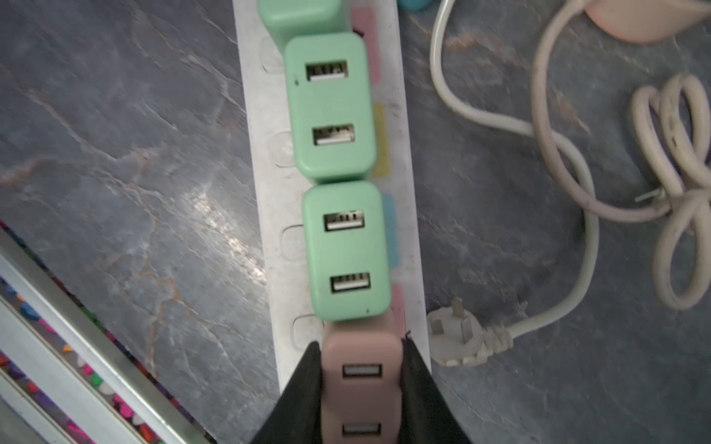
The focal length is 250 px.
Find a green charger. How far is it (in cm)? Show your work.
Location: (344, 219)
Edges: (306, 255), (386, 247)
Size in pixels = √((386 - 306)² + (255 - 247)²) = 80 px
Actual size ≈ 2.6 cm
Depth = focal length × actual size / size in pixels = 250 × 2.6 / 80 = 8.1 cm
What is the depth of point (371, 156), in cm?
8.0
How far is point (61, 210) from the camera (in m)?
0.14
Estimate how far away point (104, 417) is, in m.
0.15
